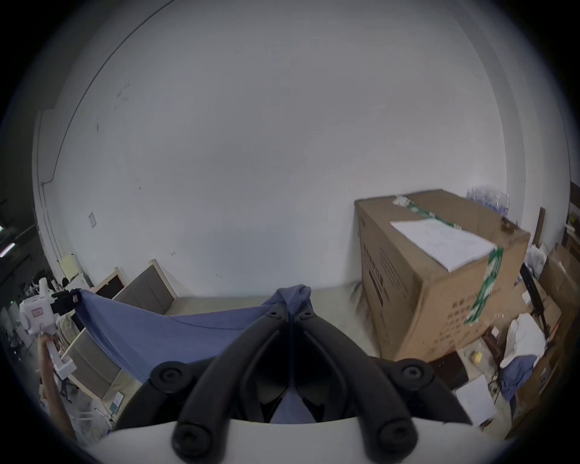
additional distance the spot at 188,159 beyond the spot at 413,281:
0.53 m
the spot at 278,131 distance from lens:
0.74 m
the spot at 362,256 / the spot at 278,131 distance:
0.78 m
camera distance the spot at 284,121 minus the spot at 304,324:
0.64 m
the spot at 362,256 depth:
0.88 m
the spot at 424,162 range from camera:
0.68 m
3D dist the spot at 188,159 to the spot at 424,162:
1.31 m
line length the spot at 284,121 to the spot at 304,324:
0.86 m
